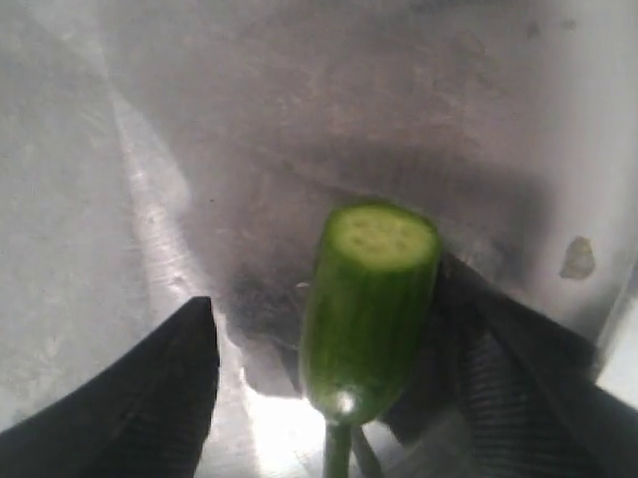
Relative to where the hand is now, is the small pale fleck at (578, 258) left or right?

Right

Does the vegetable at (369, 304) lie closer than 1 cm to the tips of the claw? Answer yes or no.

No

